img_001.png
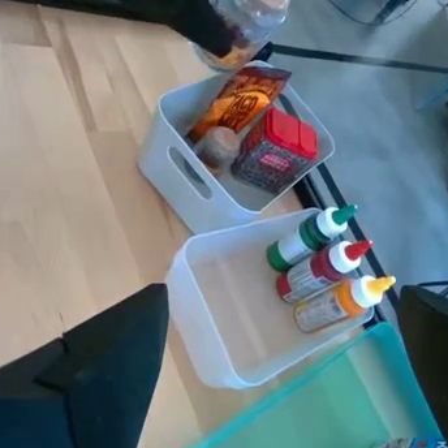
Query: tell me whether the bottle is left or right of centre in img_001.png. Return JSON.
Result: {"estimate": "right"}
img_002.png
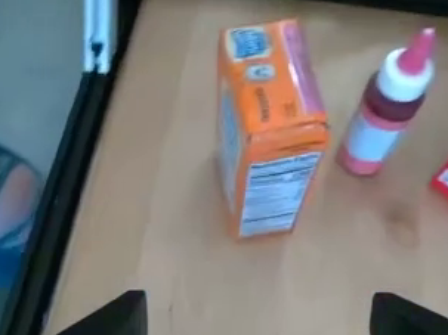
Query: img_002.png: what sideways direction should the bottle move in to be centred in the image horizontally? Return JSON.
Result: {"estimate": "left"}
